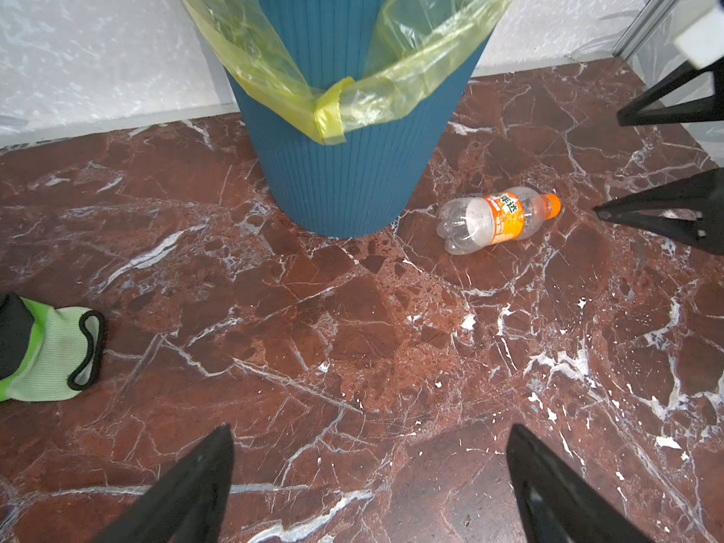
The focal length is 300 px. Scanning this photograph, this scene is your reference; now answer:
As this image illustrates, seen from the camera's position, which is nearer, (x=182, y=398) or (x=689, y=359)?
(x=182, y=398)

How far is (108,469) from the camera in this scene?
0.888 ft

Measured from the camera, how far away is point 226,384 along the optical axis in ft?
1.001

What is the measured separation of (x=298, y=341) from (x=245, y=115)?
209 mm

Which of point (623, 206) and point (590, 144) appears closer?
point (623, 206)

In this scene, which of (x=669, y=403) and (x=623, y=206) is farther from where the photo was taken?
(x=669, y=403)

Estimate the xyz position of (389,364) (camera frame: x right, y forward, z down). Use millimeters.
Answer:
(30, 327, 94)

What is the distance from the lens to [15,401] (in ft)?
0.929

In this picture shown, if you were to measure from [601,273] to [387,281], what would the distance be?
29.4 centimetres

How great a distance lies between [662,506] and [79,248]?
0.664m

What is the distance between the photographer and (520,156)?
0.467 m

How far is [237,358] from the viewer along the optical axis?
0.315m

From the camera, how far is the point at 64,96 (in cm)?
39.6

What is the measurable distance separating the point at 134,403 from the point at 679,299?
0.654 m

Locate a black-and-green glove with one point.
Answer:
(8, 352)

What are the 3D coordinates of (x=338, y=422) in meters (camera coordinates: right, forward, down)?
(-0.023, 0.302, 0.139)

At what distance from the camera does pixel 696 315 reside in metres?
0.390

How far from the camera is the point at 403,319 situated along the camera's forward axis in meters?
0.348
